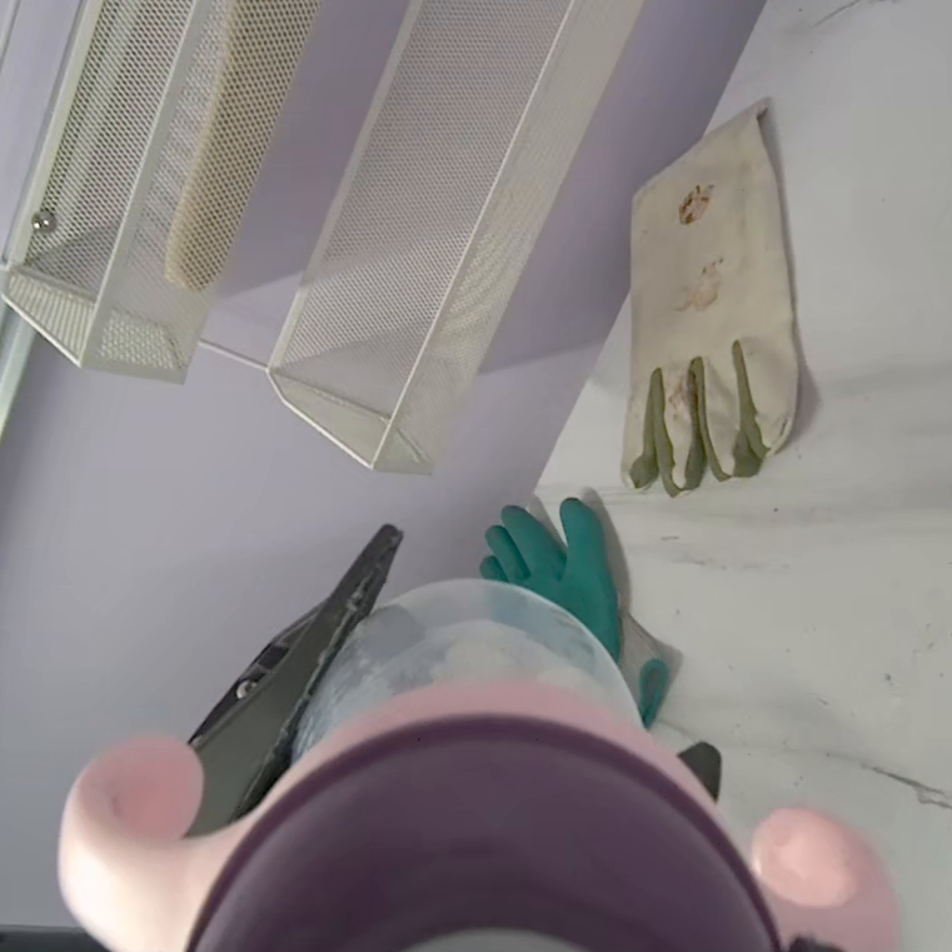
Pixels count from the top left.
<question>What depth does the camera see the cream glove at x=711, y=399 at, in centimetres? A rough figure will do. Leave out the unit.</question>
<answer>54</answer>
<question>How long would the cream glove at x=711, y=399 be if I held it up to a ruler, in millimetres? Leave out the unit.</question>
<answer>237</answer>
